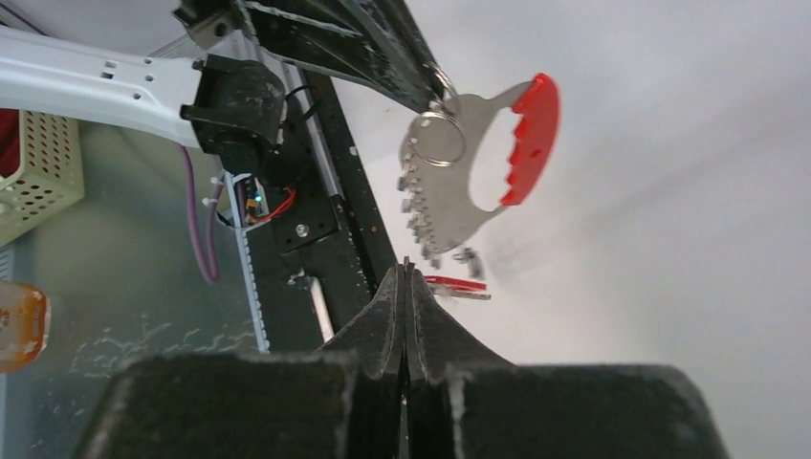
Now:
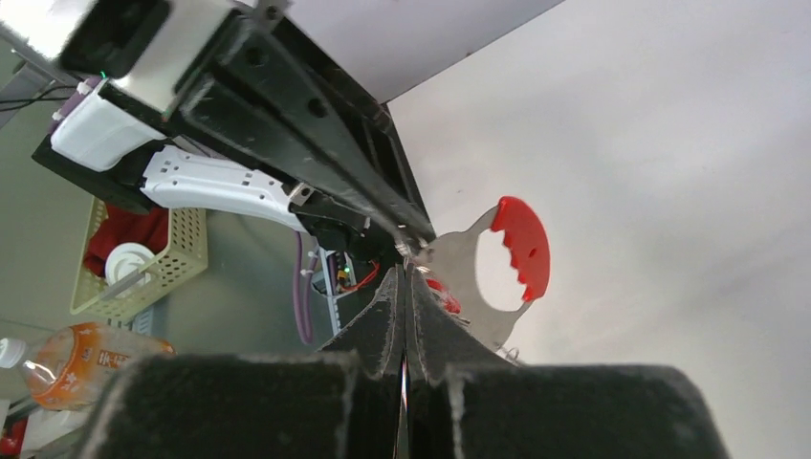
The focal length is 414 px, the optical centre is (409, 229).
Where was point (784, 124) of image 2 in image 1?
[727, 48]
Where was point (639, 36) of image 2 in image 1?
out of view
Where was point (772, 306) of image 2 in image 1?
[702, 233]
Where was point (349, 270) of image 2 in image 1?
[261, 198]
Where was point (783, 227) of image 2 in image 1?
[718, 154]
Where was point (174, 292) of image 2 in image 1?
[40, 227]
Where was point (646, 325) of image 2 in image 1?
[582, 255]
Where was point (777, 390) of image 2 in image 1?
[699, 314]
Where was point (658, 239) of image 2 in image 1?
[599, 166]
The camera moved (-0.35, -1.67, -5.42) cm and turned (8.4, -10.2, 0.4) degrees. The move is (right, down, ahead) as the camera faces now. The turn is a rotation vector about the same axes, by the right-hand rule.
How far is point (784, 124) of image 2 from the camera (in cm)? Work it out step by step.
Match in image 1: (727, 48)
Lens distortion: small
With the camera's turn undone = (727, 48) rotated by (-8.4, 10.2, -0.4) degrees = (838, 90)
Disparity in x = 838 - 784 = 54 px
Pixels from centre = 838 - 409 = 429 px
Depth = (focal length * move right - pixels from centre * move ahead) / disparity = (414 * (-0.35) - 429 * (-5.42)) / 54 = (-144.9 - (-2325.18)) / 54 = 2180.28 / 54 = 40.4 cm
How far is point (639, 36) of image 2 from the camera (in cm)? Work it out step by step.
Match in image 1: out of view, so can't triangulate
Depth ~ 52.8 cm
